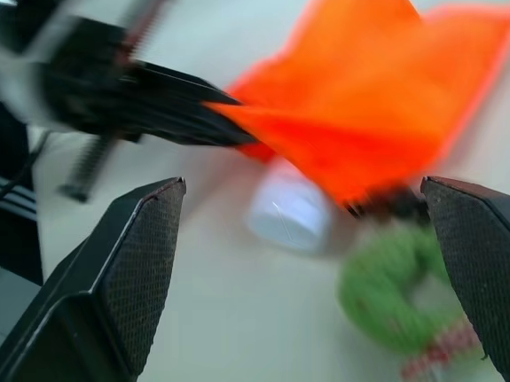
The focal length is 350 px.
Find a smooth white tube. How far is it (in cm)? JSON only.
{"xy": [290, 214], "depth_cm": 16.9}
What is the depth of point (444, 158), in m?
0.20
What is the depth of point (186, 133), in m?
0.18
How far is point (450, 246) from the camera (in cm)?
8.7
